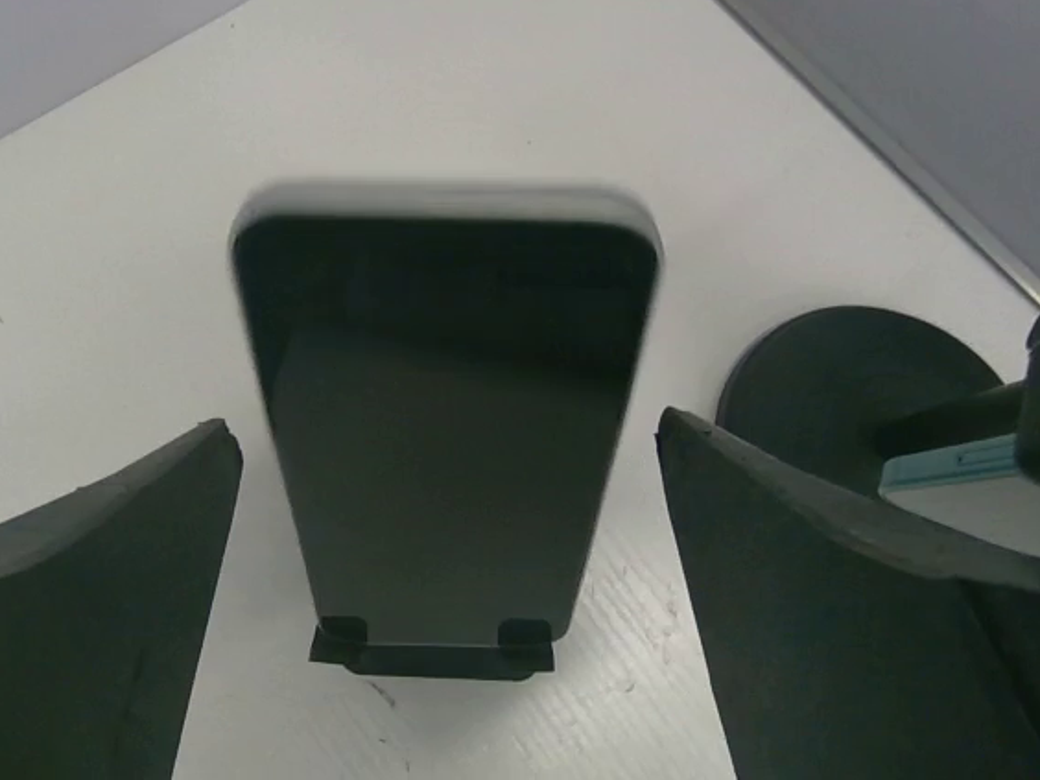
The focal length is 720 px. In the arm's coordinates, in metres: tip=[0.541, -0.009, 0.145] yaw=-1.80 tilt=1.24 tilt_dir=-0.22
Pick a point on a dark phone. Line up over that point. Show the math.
Dark phone: pixel (447, 402)
Where the gripper would land: (449, 432)
Offset right in the picture ≈ 0.001 m
Offset up in the picture ≈ 0.001 m
Picture right, in the arm's axes = (cos(yaw), sin(yaw)) = (cos(-1.80), sin(-1.80)) = (-0.227, -0.974)
Picture up, in the arm's axes = (-sin(yaw), cos(yaw)) = (0.974, -0.227)
Move = offset right × picture right + offset up × picture up = 0.001 × (-0.227, -0.974) + 0.001 × (0.974, -0.227) = (0.001, -0.001) m
Target = tip + move = (0.541, -0.009) + (0.001, -0.001) = (0.542, -0.010) m
Length of the move = √(0.001² + (-0.001)²) = 0.001 m
Lined up already (within 0.02 m)? 0.001 < 0.02, so yes
